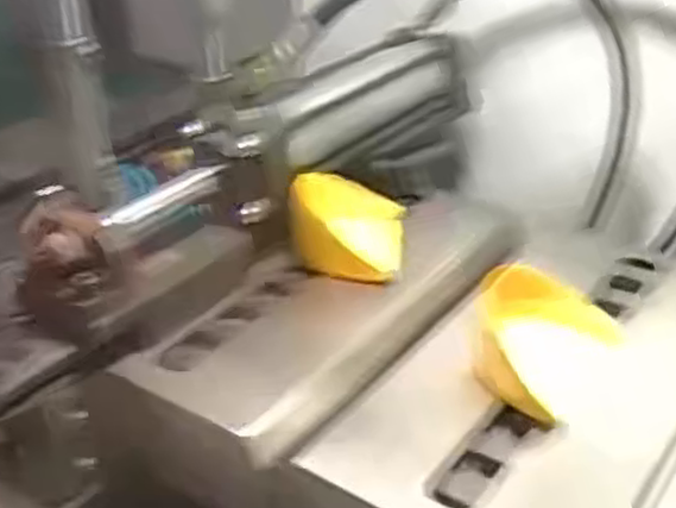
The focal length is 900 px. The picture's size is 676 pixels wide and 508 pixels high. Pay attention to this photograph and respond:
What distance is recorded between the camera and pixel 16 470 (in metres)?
0.598

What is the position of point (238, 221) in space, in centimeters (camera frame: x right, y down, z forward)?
(-7.4, -2.4, 66.8)

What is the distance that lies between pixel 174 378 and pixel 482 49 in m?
0.512

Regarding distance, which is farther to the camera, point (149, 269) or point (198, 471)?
point (149, 269)

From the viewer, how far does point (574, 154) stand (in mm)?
1074

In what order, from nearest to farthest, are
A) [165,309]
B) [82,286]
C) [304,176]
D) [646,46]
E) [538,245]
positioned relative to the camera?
[82,286] < [165,309] < [304,176] < [538,245] < [646,46]

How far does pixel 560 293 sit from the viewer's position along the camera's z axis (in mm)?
591

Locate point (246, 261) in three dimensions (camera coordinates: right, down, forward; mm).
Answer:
(-68, 5, 666)

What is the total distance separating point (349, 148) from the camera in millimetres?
766

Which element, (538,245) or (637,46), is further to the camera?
(637,46)

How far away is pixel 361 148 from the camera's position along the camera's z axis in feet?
2.555

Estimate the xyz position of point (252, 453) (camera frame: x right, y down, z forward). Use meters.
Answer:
(-0.052, 0.122, 0.550)

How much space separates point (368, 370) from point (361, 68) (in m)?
0.313

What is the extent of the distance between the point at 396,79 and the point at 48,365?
1.344ft

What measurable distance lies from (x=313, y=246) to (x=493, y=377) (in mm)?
183

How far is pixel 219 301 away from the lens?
657mm

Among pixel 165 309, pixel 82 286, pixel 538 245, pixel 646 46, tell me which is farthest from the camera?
pixel 646 46

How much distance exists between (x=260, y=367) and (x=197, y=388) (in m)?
0.050

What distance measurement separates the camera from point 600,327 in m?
0.581

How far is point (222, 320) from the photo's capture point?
64.0 cm

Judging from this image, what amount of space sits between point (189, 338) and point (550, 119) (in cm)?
55.9

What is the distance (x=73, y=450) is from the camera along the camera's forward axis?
23.18 inches

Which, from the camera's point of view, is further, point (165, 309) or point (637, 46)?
point (637, 46)
